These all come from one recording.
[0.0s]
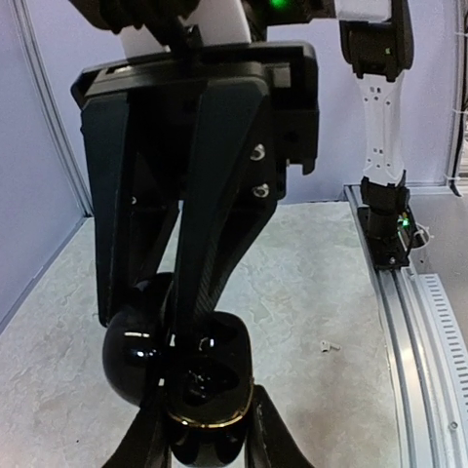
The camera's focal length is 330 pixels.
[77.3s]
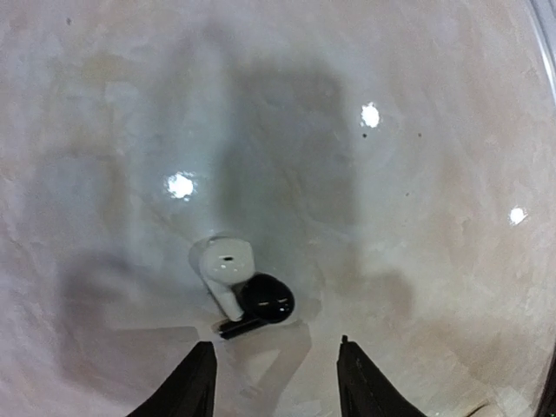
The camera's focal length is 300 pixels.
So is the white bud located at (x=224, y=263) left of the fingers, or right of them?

Left.

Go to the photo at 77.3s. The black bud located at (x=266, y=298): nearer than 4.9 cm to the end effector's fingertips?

Yep.

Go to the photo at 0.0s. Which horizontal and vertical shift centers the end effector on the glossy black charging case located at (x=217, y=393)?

Right 0.3 cm / up 1.8 cm.

